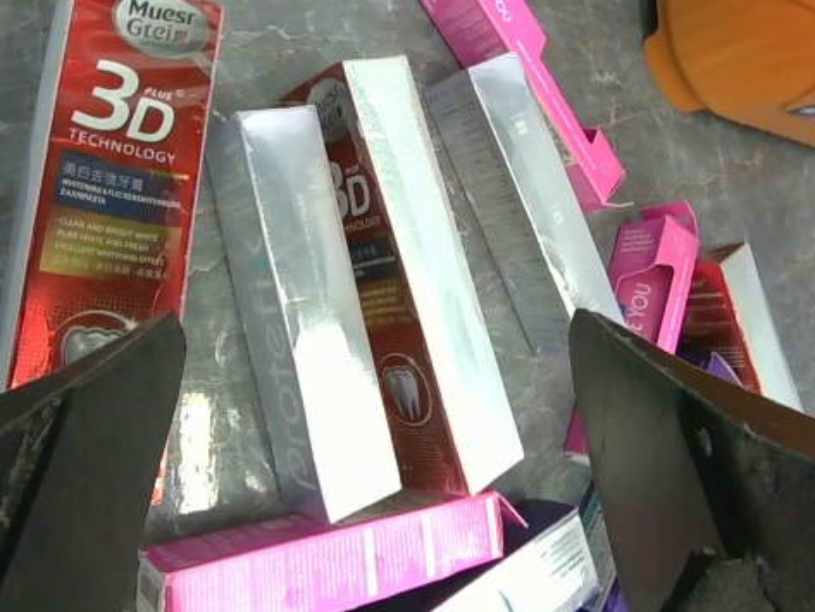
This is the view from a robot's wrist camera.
Does the hot pink carton at (221, 590) lie left or right of the jaws?
A. left
B. right
-> A
Left or right: which way must the jaws travel to line up with the silver-grey box at (485, 111)?
A. right
B. left
-> A
tcp to the silver-grey box at (485, 111) along the approach axis, how far
A. 0.127 m
B. 0.192 m
-> B
What is the distance between the camera and the hot pink carton at (221, 590)?
A. 0.247 m
B. 0.397 m
-> A
